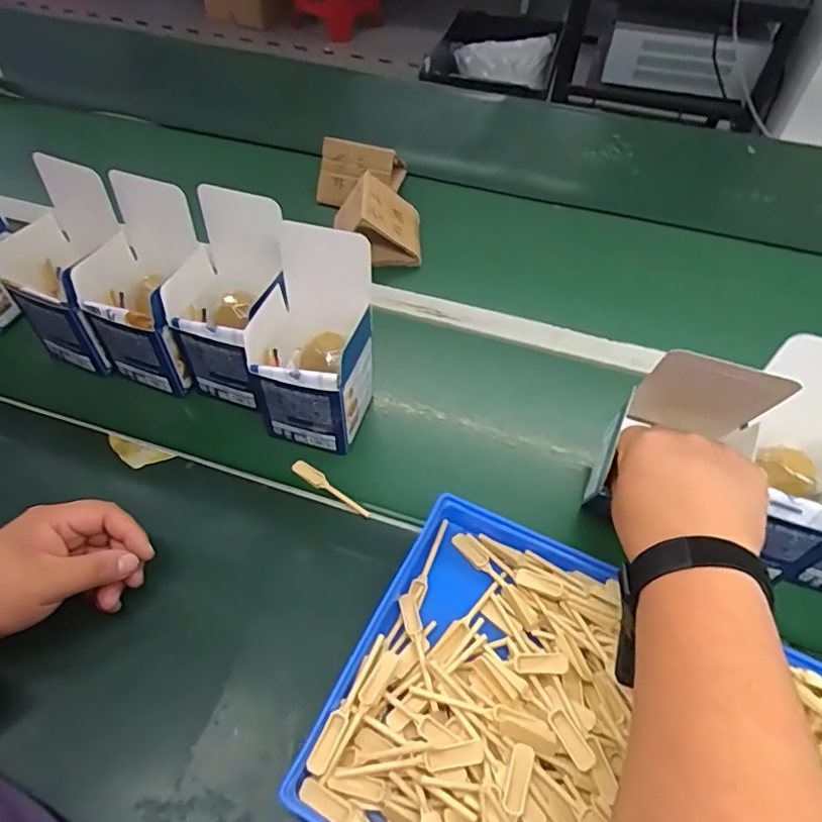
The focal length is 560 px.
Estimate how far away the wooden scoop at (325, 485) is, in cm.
50.1
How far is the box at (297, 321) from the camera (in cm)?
49.1
